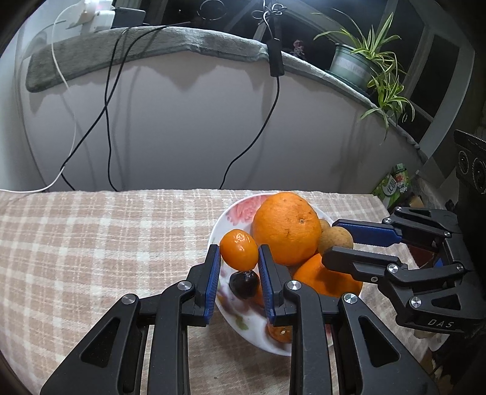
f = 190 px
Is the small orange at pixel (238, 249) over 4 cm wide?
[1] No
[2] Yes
1
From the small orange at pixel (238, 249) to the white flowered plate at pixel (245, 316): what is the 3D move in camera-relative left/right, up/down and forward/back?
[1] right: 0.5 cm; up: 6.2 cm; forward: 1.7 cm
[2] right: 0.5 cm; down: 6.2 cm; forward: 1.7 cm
2
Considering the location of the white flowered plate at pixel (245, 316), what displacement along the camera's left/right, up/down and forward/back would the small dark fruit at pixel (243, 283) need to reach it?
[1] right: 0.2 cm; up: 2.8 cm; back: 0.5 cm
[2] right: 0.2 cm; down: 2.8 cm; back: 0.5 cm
2
